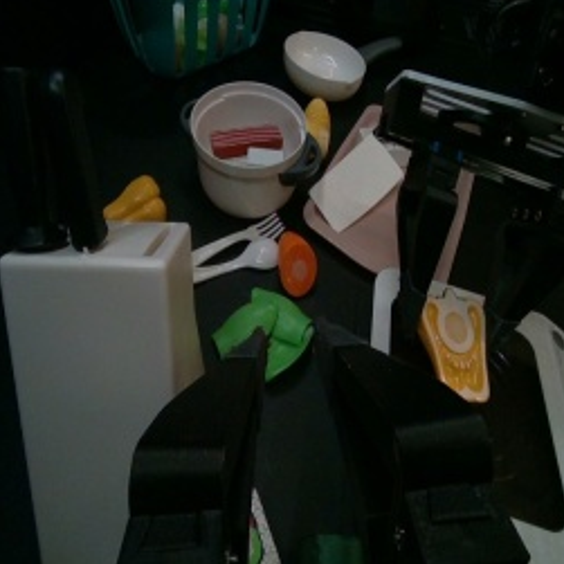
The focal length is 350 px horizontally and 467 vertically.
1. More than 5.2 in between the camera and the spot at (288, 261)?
Yes.
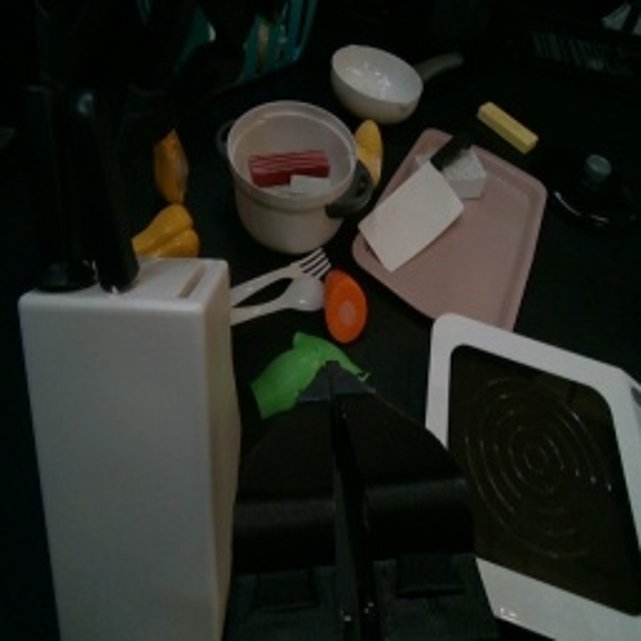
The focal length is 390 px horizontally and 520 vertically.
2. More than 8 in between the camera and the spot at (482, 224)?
Yes.
